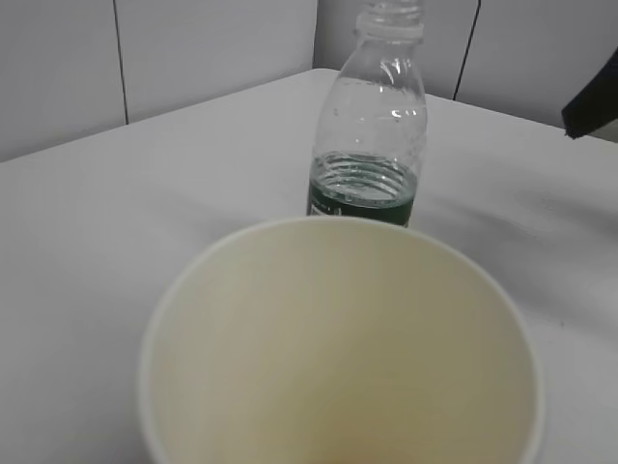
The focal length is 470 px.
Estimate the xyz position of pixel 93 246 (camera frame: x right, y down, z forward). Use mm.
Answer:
(-112, 16, 248)

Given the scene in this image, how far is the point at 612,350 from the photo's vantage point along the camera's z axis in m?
0.225

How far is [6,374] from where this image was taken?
0.183 m

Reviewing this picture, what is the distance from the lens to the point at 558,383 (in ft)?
0.672

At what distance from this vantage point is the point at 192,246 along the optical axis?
25.8 cm

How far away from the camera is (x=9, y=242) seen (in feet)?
0.802

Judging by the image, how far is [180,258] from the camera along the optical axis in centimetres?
25.0

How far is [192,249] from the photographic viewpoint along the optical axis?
0.843ft

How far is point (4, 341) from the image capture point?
7.66 inches

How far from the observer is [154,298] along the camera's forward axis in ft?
0.738
